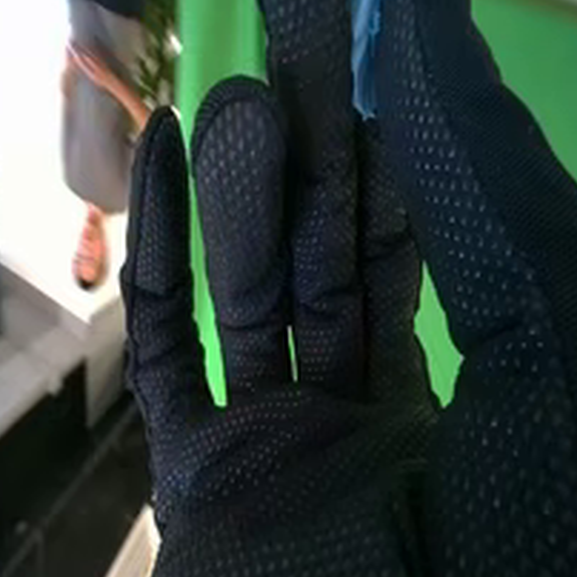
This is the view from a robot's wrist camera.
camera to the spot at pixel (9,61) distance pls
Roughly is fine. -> Approx. 2.8 meters
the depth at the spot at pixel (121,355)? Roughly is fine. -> Approx. 3.8 meters
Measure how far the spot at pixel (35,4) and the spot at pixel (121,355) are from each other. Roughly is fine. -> Approx. 2.2 meters
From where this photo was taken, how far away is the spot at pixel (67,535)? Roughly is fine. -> Approx. 2.6 meters
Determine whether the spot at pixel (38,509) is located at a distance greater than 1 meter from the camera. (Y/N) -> Y
